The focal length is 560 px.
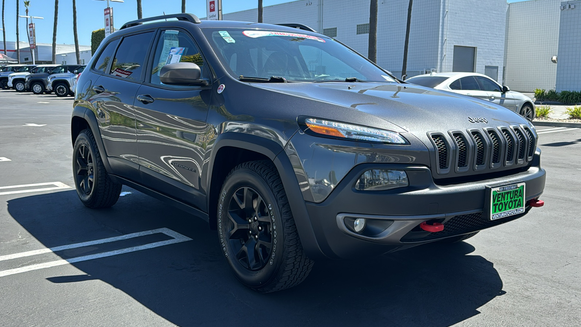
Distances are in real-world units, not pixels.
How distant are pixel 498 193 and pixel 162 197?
265 centimetres

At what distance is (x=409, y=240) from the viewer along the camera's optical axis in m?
3.05

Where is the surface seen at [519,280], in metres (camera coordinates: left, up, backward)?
(-1.56, -0.80, -3.80)

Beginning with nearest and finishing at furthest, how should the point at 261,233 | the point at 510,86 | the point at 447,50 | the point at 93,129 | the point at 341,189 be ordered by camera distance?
the point at 341,189 → the point at 261,233 → the point at 93,129 → the point at 447,50 → the point at 510,86

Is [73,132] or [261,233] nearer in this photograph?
[261,233]

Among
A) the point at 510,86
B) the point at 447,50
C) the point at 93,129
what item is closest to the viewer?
the point at 93,129

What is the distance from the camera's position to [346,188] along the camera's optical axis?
2934 mm

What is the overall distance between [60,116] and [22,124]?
290 centimetres

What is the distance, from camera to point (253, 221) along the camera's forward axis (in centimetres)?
354

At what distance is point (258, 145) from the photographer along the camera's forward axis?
3348 millimetres

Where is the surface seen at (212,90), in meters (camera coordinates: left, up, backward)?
(0.54, 0.51, -3.90)

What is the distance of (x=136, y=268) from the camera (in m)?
4.08

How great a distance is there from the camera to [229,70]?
394cm

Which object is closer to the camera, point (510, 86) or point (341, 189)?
point (341, 189)

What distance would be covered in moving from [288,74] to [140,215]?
7.89 feet

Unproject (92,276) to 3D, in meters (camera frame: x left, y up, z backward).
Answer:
(1.38, -0.78, -3.92)

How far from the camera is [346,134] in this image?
3014mm

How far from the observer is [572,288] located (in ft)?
12.0

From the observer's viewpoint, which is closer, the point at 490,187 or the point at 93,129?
the point at 490,187

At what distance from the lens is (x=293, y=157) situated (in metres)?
3.13

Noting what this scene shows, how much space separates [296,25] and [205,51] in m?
1.58

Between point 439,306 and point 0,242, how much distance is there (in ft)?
11.8

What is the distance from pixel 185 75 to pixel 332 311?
1805 mm
